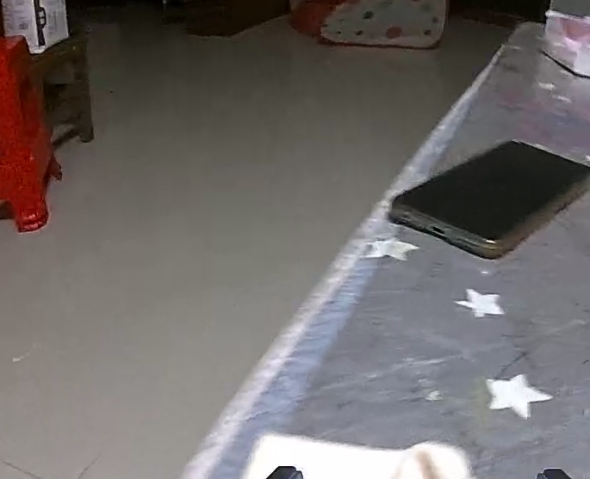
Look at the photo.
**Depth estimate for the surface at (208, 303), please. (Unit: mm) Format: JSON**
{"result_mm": 1485}

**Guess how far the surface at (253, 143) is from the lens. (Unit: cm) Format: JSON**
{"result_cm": 228.5}

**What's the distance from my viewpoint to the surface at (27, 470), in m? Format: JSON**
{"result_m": 1.063}

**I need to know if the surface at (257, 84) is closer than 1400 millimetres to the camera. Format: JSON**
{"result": false}

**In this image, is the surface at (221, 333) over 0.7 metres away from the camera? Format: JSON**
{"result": true}

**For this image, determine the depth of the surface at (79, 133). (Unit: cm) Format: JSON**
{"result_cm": 230.0}

